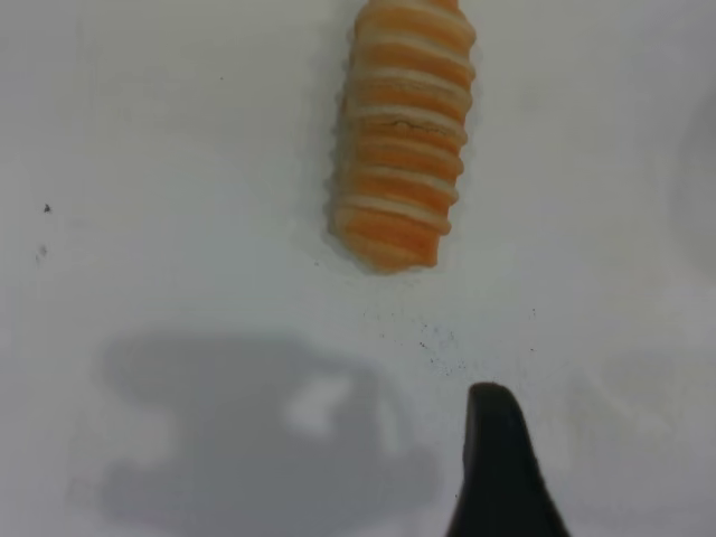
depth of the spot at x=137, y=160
Estimated at 0.337m.

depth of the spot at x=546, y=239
Estimated at 0.370m.

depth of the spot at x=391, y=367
Estimated at 0.344m.

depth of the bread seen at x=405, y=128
Estimated at 0.321m.

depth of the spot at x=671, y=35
Estimated at 0.404m.

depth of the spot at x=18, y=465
Estimated at 0.307m.

